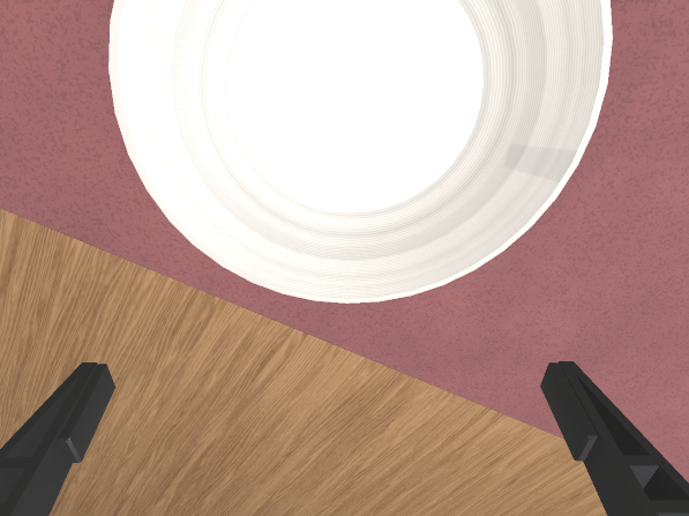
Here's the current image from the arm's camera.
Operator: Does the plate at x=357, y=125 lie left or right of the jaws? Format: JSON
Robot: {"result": "right"}
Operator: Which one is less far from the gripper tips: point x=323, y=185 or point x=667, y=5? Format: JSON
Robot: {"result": "point x=323, y=185"}
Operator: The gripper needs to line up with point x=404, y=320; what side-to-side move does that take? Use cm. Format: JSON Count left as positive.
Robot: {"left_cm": -4.4}
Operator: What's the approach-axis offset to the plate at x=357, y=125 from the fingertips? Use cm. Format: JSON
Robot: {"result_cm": 12.8}
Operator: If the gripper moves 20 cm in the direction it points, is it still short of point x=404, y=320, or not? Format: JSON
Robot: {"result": false}
